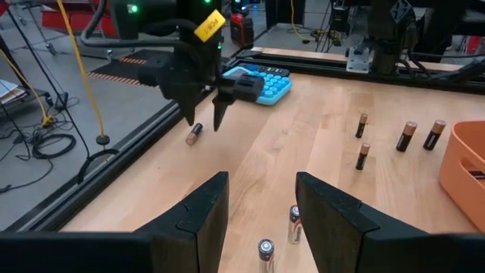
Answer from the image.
Q1. If a tool must reach the small dark-and-silver cylindrical battery at 440,123 from the side not facing the blue calculator, is that left or right, from the camera's view? Format: JSON
A1. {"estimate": "right"}

Q2. If the small dark-and-silver cylindrical battery at 440,123 gets picked up only if it is not closer to the camera than the blue calculator, does the small dark-and-silver cylindrical battery at 440,123 get picked up? Format: JSON
A2. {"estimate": "no"}

Q3. From the camera's view, is it false that the blue calculator is to the right of the gripper? Format: JSON
A3. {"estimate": "no"}

Q4. Which border of the image, left or right, is nearer to the small dark-and-silver cylindrical battery at 440,123? Format: JSON
A4. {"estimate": "right"}

